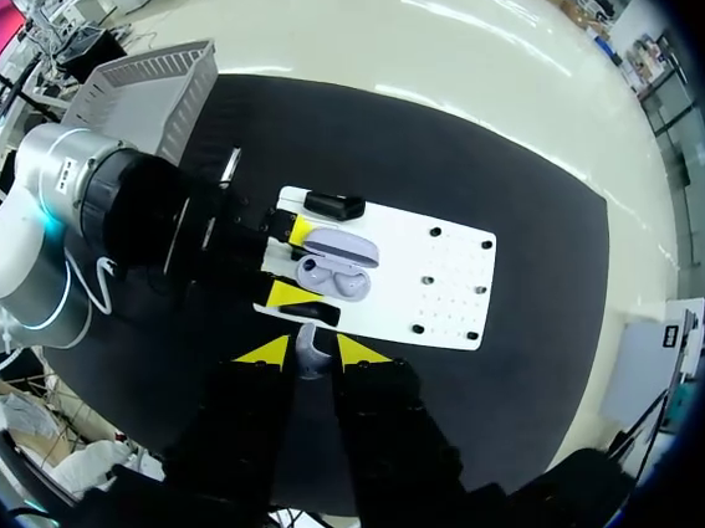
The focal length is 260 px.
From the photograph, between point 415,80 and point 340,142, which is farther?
point 415,80

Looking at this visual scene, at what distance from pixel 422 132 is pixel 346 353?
34.6cm

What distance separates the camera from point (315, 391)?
29.6 cm

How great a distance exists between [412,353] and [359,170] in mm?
241

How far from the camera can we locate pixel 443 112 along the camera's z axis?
0.349 meters

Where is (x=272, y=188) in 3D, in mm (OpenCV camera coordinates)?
(-100, -96, 312)

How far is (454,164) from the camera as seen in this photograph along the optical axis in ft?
1.118

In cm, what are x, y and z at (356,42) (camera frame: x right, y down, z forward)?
(2.1, -40.6, 36.0)

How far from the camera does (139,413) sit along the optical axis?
25.7 centimetres

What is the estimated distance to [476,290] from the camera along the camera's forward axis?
1.051ft

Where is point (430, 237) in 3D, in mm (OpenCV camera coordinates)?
(99, -31, 320)

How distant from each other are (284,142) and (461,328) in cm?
34.1

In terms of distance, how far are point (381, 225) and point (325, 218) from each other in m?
0.068

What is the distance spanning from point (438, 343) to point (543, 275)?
0.718 feet

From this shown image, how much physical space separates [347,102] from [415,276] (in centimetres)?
26.5

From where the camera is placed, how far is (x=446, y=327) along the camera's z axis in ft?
1.028

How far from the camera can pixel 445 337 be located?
31.2 cm

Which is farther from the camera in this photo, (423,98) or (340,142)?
(423,98)

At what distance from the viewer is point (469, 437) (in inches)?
12.25

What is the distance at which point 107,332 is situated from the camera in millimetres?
262

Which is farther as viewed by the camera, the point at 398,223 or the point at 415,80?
the point at 415,80
